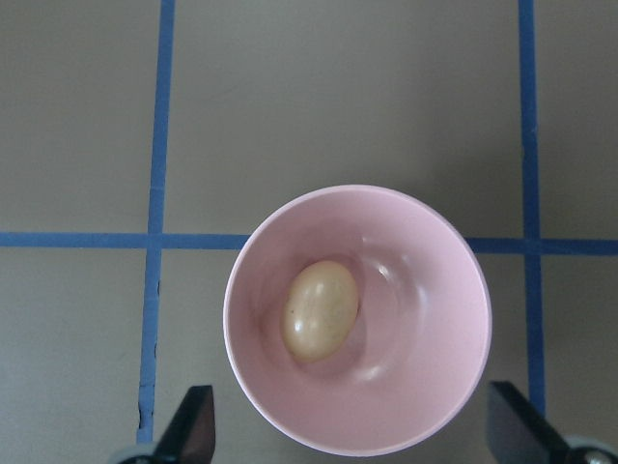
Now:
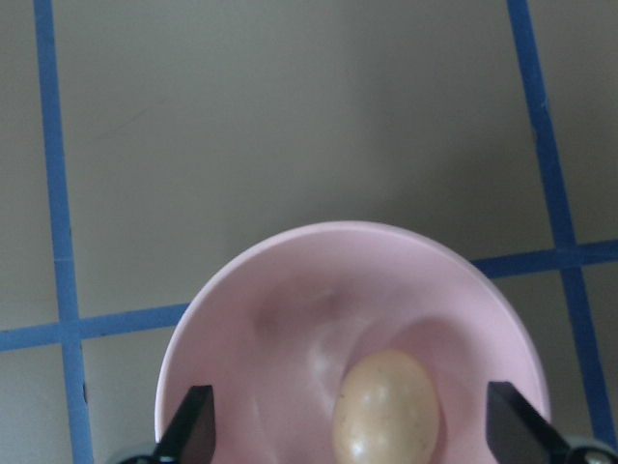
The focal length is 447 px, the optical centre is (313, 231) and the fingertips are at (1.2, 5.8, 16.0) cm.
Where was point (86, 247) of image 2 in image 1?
[175, 182]
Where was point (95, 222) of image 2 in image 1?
[185, 164]
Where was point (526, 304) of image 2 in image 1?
[495, 275]
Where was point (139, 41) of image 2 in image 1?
[241, 32]
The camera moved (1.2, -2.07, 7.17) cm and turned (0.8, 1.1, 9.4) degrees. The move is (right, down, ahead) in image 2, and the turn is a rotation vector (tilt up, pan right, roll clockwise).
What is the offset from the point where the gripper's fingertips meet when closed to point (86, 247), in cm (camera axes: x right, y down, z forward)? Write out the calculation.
In image 1: (175, 182)
Lens distortion: small
Without the rotation = (175, 182) rotated by (-0.8, -1.1, -9.4) degrees = (160, 212)
Parallax in x = 160 - 86 = 74 px
Pixels from centre = 160 - 313 = -153 px
Depth = (focal length * move right - pixels from centre * move ahead) / parallax = (447 * 1.2 - (-153) * 7.17) / 74 = (536.4 - (-1097.01)) / 74 = 1633.41 / 74 = 22.1 cm
Right of the camera = (x - centre x) * depth / focal length = (86 - 313) * 22.1 / 447 = -11.2 cm
Down from the camera = (y - centre y) * depth / focal length = (247 - 231) * 22.1 / 447 = 0.8 cm
From the fingertips = (right, down, depth) - fingertips = (-11.2, 0.8, 22.1) - (1.2, 5.8, 16.0) = (-12.4, -5.0, 6.1) cm
Between the fingers? no
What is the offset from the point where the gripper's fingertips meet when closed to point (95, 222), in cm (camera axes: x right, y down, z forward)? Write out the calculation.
In image 1: (185, 164)
Lens distortion: small
Without the rotation = (185, 164) rotated by (-0.8, -1.1, -9.4) degrees = (167, 193)
Parallax in x = 167 - 95 = 72 px
Pixels from centre = 167 - 313 = -146 px
Depth = (focal length * move right - pixels from centre * move ahead) / parallax = (447 * 1.2 - (-146) * 7.17) / 72 = (536.4 - (-1046.82)) / 72 = 1583.22 / 72 = 22.0 cm
Right of the camera = (x - centre x) * depth / focal length = (95 - 313) * 22.0 / 447 = -10.7 cm
Down from the camera = (y - centre y) * depth / focal length = (222 - 231) * 22.0 / 447 = -0.4 cm
From the fingertips = (right, down, depth) - fingertips = (-10.7, -0.4, 22.0) - (1.2, 5.8, 16.0) = (-11.9, -6.2, 6.0) cm
Between the fingers? no
